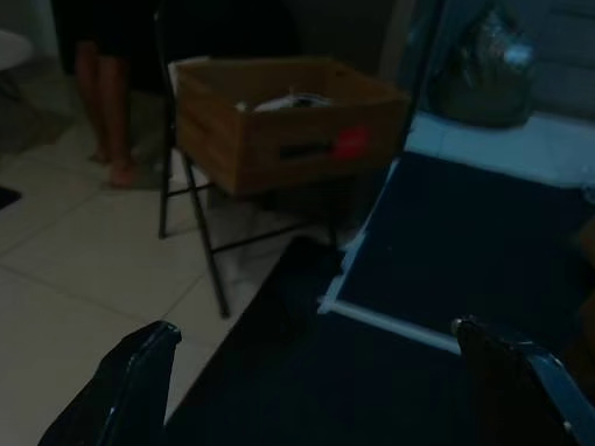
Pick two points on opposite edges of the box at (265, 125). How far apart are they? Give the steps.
Actual size: about 51.4 cm
Edges: (177, 128), (403, 122)
Apparent size = sqrt((403 - 177)^2 + (128 - 122)^2) = 226 px
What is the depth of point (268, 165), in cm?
96.5
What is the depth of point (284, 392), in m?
1.061
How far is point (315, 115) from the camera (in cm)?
95.0
